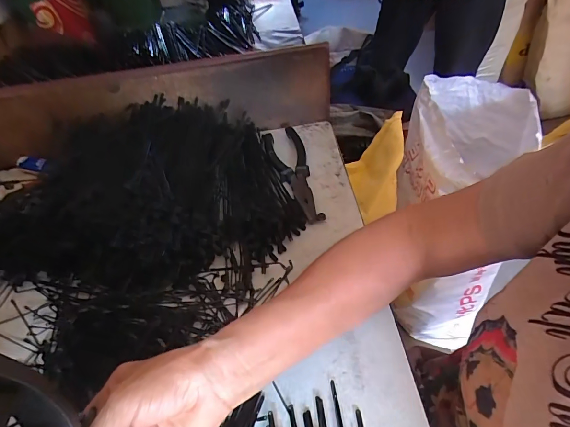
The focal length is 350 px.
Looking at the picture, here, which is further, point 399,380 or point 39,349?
point 39,349

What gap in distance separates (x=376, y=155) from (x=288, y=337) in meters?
0.49

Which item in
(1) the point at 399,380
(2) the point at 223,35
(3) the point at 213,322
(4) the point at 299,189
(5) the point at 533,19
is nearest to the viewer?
(1) the point at 399,380

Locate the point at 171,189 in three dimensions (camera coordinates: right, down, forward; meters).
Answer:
(-0.123, -0.026, 0.387)

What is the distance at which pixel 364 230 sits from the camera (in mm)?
313

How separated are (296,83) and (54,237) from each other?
1.199 ft

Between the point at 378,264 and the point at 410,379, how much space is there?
0.10m

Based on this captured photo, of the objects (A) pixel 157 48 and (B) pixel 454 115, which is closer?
(A) pixel 157 48

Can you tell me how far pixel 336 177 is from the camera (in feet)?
1.53

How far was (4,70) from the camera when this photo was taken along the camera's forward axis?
1.935 ft

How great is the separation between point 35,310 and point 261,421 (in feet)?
0.89

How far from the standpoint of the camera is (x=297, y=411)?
288mm

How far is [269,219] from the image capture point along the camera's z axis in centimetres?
40.5

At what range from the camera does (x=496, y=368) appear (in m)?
0.22

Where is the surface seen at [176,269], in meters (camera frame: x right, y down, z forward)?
(-0.116, 0.060, 0.382)

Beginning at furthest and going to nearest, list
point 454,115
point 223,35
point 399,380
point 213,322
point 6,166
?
1. point 454,115
2. point 223,35
3. point 6,166
4. point 213,322
5. point 399,380

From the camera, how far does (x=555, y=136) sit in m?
1.26

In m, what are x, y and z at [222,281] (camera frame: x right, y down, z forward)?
(-0.066, 0.073, 0.377)

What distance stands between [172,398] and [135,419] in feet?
0.08

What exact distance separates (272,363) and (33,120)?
1.672ft

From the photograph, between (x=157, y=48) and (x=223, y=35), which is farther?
(x=223, y=35)

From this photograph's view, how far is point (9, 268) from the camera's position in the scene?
40.2cm

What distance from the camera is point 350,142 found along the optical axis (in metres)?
0.79
